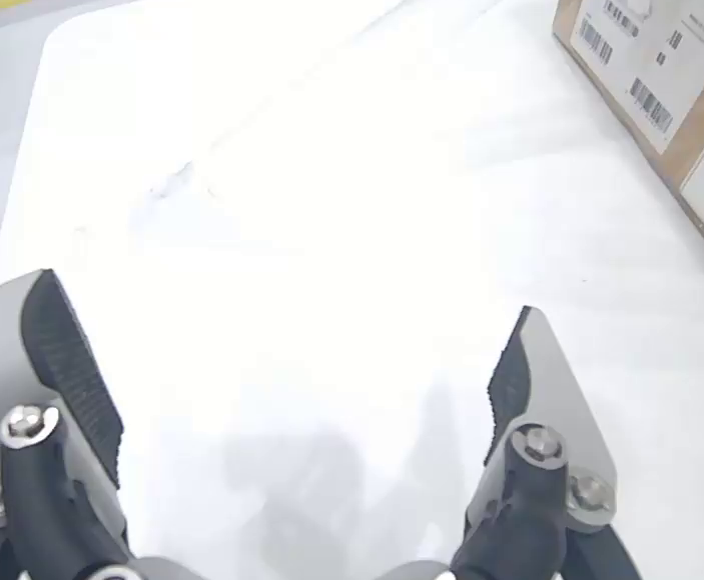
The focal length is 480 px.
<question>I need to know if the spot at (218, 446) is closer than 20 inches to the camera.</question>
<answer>yes</answer>
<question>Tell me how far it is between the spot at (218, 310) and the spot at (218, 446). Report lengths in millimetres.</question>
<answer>About 64 millimetres, straight-line.</answer>
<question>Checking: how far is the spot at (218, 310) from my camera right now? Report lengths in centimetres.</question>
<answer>About 22.1 centimetres from the camera.</answer>
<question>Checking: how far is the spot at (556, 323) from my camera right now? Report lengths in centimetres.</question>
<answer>About 21.5 centimetres.</answer>
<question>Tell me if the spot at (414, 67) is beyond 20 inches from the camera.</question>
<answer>no</answer>
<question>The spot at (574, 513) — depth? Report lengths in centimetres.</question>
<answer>The depth is 8.4 centimetres.</answer>
